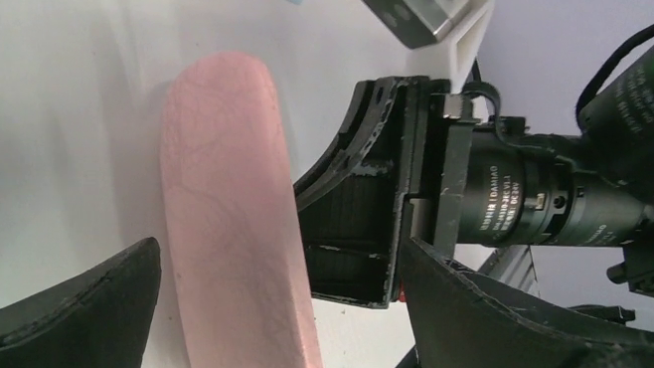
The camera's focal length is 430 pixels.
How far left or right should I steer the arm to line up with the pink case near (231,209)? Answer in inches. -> left 0.7 inches
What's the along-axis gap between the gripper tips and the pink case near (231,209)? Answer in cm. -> around 1.7 centimetres
